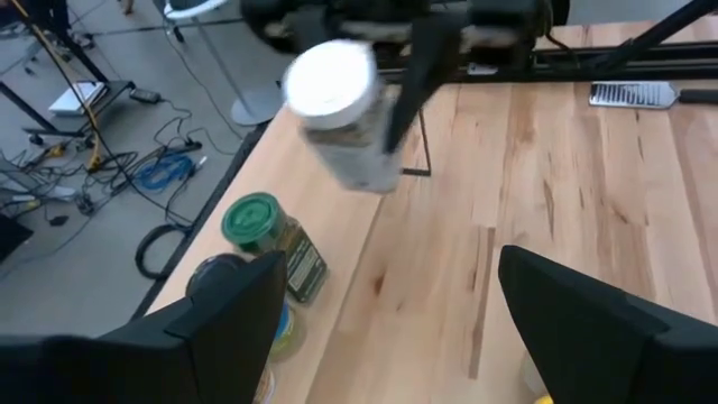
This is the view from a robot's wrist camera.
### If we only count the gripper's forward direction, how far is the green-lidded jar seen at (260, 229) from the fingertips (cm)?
13.8 centimeters.

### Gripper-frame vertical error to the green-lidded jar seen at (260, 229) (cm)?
Down: 4.8 centimeters.

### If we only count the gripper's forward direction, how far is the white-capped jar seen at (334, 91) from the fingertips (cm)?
8.7 centimeters.

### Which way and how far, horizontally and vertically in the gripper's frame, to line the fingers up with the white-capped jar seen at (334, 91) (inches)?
Left: 0.9 inches; up: 1.9 inches.

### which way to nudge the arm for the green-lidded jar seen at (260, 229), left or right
Left.

